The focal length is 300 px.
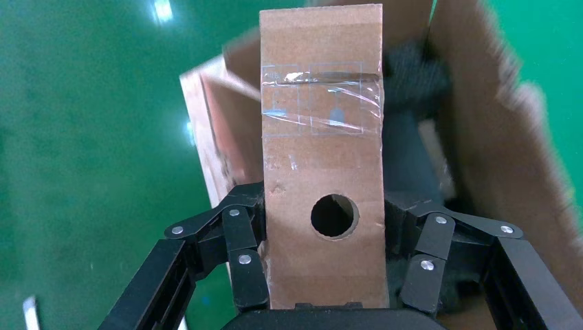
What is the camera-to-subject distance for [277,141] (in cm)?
13.5

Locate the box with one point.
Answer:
(320, 138)
